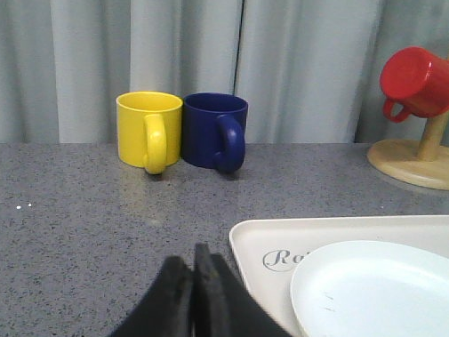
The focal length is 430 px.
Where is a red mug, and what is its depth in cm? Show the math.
Location: (423, 82)
Endpoints: (418, 47), (426, 117)
Apparent size = √((426 − 418)² + (117 − 47)²) = 70 px
Physical size ≈ 8.7 cm
Depth = focal length × physical size ÷ apparent size = 430 × 8.7 ÷ 70 = 53.4 cm
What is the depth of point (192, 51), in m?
0.627
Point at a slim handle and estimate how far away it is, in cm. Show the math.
Location: (229, 159)
Endpoints: (228, 173), (232, 117)
Apparent size = √((232 − 228)² + (173 − 117)²) = 56 px
Physical size ≈ 7.2 cm
Depth = focal length × physical size ÷ apparent size = 430 × 7.2 ÷ 56 = 55.3 cm
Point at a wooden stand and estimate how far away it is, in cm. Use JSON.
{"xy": [425, 164], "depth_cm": 60.6}
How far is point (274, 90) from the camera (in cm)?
64.9
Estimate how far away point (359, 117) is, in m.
0.694
